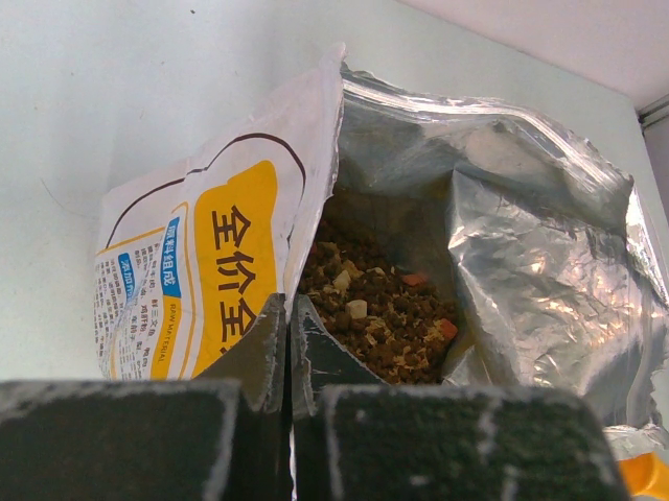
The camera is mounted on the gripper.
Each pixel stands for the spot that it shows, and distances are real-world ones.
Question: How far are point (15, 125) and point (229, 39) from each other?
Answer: roughly 9.4 inches

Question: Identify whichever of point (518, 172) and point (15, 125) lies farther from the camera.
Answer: point (15, 125)

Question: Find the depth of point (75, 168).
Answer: roughly 14.4 inches

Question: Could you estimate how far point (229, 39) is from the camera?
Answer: roughly 19.1 inches

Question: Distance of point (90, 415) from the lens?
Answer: roughly 1.2 inches

